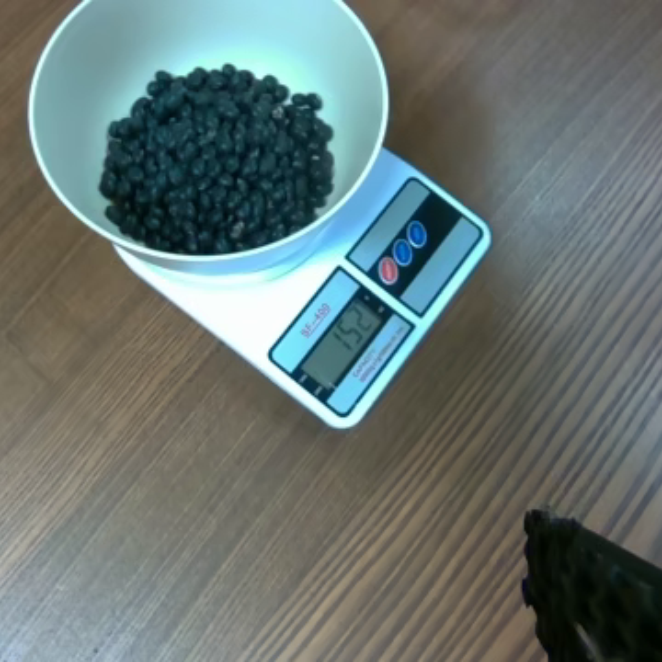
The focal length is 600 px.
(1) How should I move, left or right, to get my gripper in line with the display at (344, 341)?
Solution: right
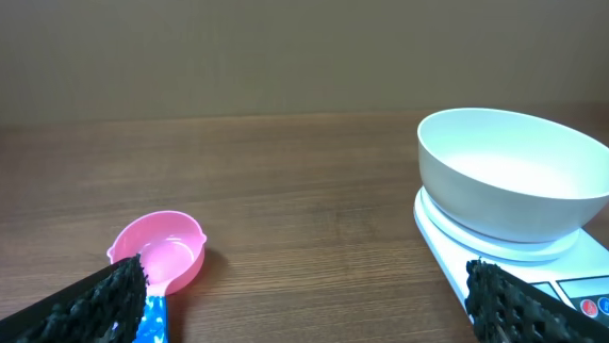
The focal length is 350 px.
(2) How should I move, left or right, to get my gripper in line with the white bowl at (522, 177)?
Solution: right
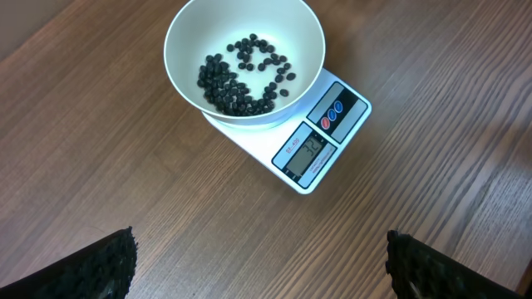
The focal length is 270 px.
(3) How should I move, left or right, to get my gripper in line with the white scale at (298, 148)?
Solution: right
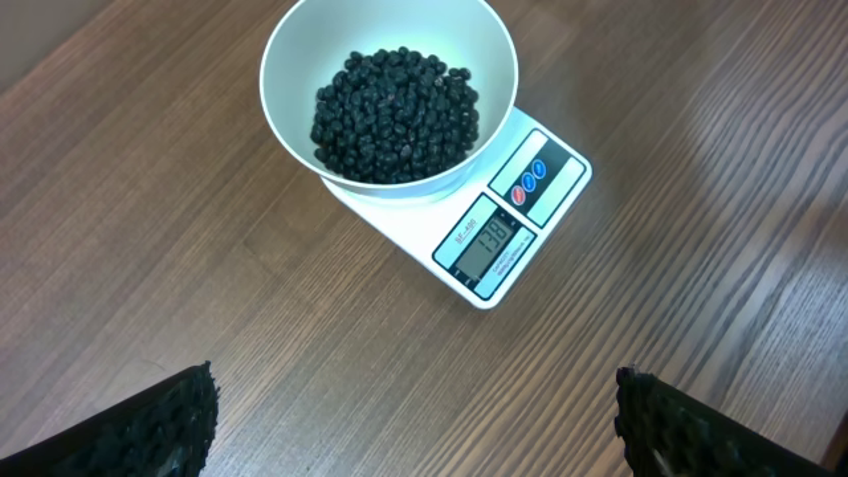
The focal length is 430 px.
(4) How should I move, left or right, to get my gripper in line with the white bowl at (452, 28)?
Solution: right
